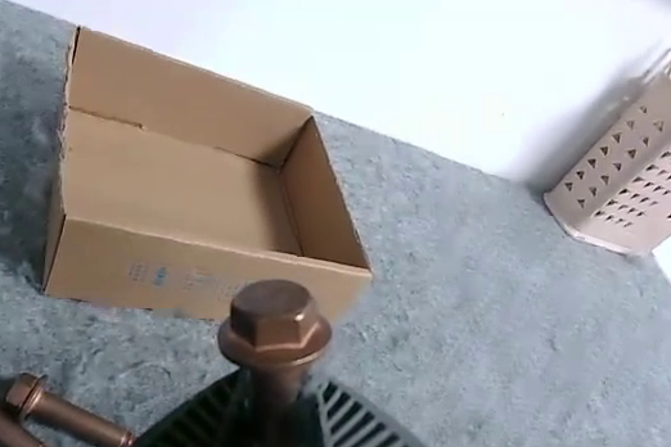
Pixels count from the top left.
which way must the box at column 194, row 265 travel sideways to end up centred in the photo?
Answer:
right
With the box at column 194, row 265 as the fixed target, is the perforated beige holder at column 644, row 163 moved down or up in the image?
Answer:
down
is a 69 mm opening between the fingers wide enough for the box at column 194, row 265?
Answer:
no
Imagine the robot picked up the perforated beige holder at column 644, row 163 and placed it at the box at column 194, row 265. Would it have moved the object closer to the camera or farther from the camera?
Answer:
closer
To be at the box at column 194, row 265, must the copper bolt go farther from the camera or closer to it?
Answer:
farther
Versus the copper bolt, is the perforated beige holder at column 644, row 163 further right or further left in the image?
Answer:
right
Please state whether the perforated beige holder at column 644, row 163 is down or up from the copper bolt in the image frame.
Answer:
up
